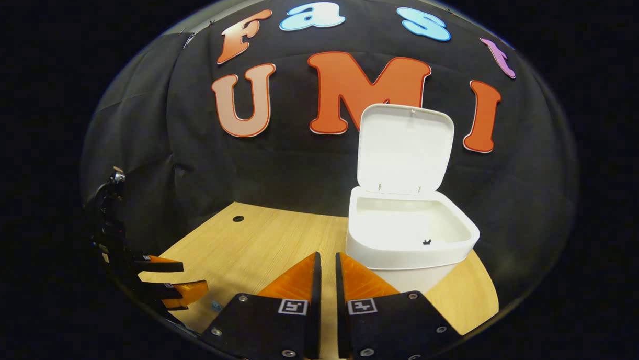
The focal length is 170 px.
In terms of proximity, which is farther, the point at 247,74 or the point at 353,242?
the point at 247,74

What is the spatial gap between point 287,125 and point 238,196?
0.50 m

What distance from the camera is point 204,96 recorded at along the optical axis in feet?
1.64

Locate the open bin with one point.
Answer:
[412,240]

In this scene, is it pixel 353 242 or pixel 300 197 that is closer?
pixel 353 242

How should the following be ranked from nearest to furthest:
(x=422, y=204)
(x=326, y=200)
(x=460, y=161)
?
(x=422, y=204) < (x=460, y=161) < (x=326, y=200)

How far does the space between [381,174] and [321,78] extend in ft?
1.20

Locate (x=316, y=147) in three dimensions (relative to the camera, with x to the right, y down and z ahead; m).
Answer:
(-0.010, -0.122, 0.551)

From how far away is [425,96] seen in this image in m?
0.36

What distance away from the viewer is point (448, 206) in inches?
9.36

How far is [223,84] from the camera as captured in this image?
0.47 meters

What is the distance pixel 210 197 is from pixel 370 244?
30.92 inches

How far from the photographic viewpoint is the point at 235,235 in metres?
0.60

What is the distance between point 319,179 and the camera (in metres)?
0.62

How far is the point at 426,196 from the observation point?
0.950ft

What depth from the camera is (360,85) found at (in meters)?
0.40

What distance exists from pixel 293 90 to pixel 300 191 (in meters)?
0.43

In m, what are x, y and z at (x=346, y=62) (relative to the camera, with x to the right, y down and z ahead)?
(0.074, -0.388, 0.367)
